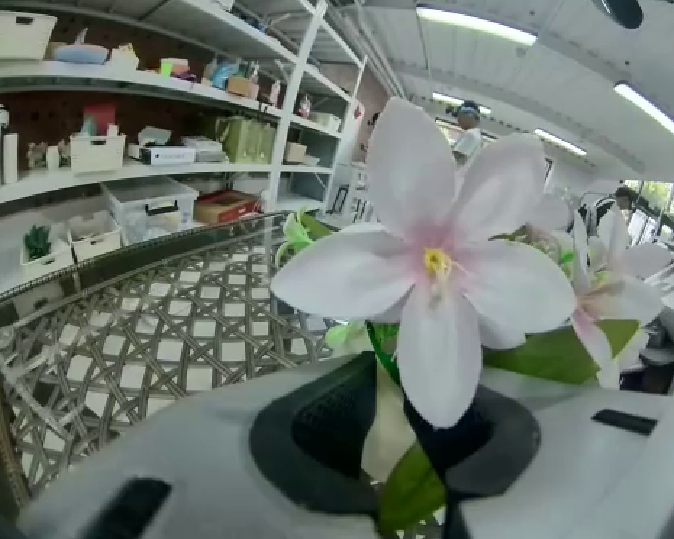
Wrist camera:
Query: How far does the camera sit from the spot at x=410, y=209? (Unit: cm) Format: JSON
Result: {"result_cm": 8.1}
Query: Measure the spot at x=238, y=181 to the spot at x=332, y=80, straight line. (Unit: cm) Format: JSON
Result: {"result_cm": 200.8}
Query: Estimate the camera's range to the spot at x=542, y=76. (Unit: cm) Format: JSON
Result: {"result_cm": 146.1}
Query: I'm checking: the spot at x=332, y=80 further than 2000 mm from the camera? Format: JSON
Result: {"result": true}
